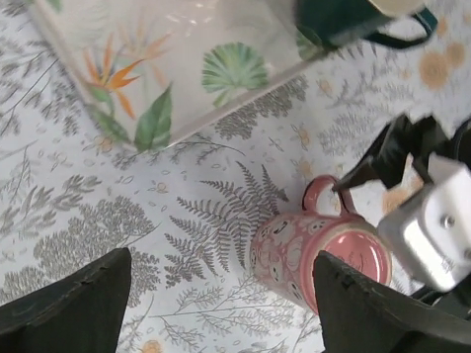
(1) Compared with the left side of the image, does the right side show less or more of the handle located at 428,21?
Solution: More.
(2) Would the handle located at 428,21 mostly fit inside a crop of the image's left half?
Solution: No.
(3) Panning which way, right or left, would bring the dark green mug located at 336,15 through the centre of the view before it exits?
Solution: Right.
